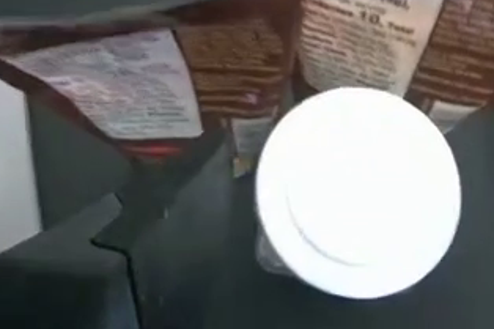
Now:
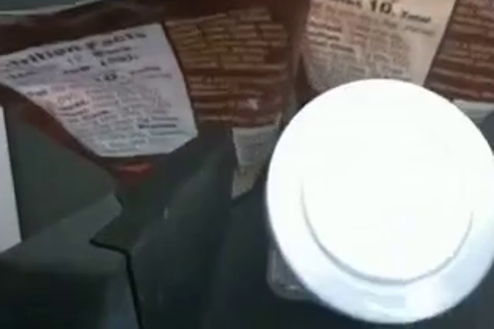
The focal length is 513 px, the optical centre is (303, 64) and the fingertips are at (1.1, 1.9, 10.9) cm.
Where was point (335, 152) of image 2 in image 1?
[318, 155]
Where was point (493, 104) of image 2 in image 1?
[470, 107]
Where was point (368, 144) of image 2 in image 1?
[347, 148]
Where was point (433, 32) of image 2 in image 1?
[416, 42]
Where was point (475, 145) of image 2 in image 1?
[442, 151]
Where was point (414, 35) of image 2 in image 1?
[399, 43]
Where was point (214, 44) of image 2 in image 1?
[218, 48]
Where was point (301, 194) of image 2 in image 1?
[286, 196]
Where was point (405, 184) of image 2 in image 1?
[378, 185]
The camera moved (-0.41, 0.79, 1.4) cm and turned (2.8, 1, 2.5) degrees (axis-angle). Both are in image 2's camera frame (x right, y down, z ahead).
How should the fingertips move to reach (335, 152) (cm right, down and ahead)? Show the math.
Match in image 1: (318, 155)
Lens distortion: small
Without the rotation = (318, 155) rotated by (-2.8, -1, -2.5) degrees = (314, 180)
Parallax in y = 180 - 152 = 28 px
Pixels from centre = 180 - 64 = 116 px
Depth = (focal length * move down - pixels from centre * move ahead) / parallax = (513 * 0.79 - 116 * 1.4) / 28 = (405.27 - 162.4) / 28 = 242.87 / 28 = 8.7 cm
Right of the camera = (x - centre x) * depth / focal length = (335 - 303) * 8.7 / 513 = 0.5 cm
Down from the camera = (y - centre y) * depth / focal length = (152 - 64) * 8.7 / 513 = 1.5 cm
Offset = (right, down, depth) - fingertips = (0.5, 1.5, 8.7) - (1.1, 1.9, 10.9) = (-0.6, -0.4, -2.2) cm
Would closing now pinch that exact spot? maybe
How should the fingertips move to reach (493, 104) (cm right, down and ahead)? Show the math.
Match in image 1: (470, 107)
Lens distortion: small
Without the rotation = (470, 107) rotated by (-2.8, -1, -2.5) degrees = (463, 125)
Parallax in x = 463 - 493 = -30 px
Pixels from centre = 463 - 303 = 160 px
Depth = (focal length * move right - pixels from centre * move ahead) / parallax = (513 * (-0.41) - 160 * 1.4) / (-30) = (-210.33 - 224) / (-30) = -434.33 / (-30) = 14.5 cm
Right of the camera = (x - centre x) * depth / focal length = (493 - 303) * 14.5 / 513 = 5.4 cm
Down from the camera = (y - centre y) * depth / focal length = (104 - 64) * 14.5 / 513 = 1.1 cm
Offset = (right, down, depth) - fingertips = (5.4, 1.1, 14.5) - (1.1, 1.9, 10.9) = (4.3, -0.8, 3.6) cm
Would closing now pinch that exact spot? no
